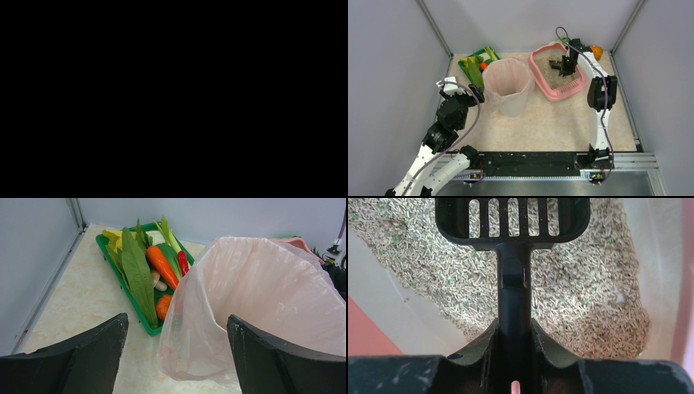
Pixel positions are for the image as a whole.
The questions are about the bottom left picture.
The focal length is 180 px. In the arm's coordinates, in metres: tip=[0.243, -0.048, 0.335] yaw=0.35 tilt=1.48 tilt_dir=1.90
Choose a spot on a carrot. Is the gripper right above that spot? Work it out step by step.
Carrot: at (161, 267)
Where the gripper would land: (149, 382)
Gap right in the image ≈ 0.003 m
Gap up in the image ≈ 0.275 m
Image right, in the arm's axes = (cos(yaw), sin(yaw)) = (cos(0.35), sin(0.35)) = (0.939, 0.343)
Image up, in the arm's axes = (-sin(yaw), cos(yaw)) = (-0.343, 0.939)
Move = gap right · image right + gap up · image up = 0.003 · (0.939, 0.343) + 0.275 · (-0.343, 0.939) = (-0.092, 0.259) m
New position = tip + move = (0.243, -0.048) + (-0.092, 0.259) = (0.151, 0.211) m
Distance to move = √((-0.092)² + 0.259²) = 0.275 m
Lined up (within 0.02 m)? 0.275 ≥ 0.02, so no
